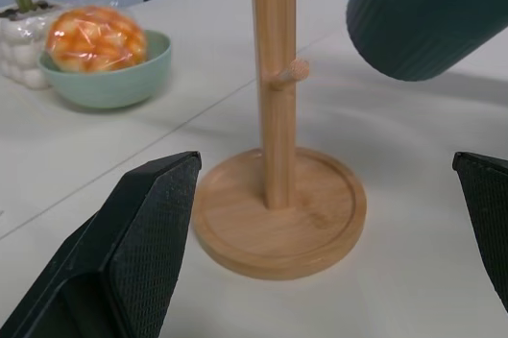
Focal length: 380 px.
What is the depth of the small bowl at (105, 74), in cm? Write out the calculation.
Actual size ≈ 11.9 cm
Opposite edges: (52, 87), (170, 60)
Size in pixels = √((170 − 52)² + (87 − 60)²) = 121 px
Depth = focal length × actual size / size in pixels = 380 × 11.9 / 121 = 37.4 cm
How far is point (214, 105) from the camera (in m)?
0.420
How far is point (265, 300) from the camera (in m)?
0.226
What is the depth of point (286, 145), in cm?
24.6
